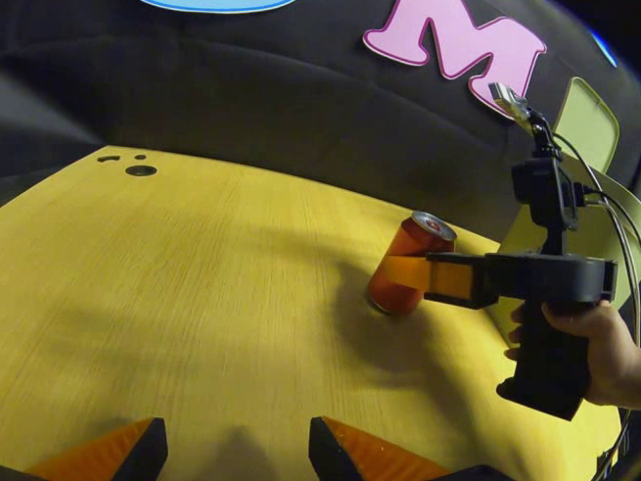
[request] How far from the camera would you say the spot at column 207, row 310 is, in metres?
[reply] 0.253 m
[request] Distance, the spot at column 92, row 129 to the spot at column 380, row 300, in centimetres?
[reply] 61.0 cm
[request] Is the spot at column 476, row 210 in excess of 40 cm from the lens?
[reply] yes
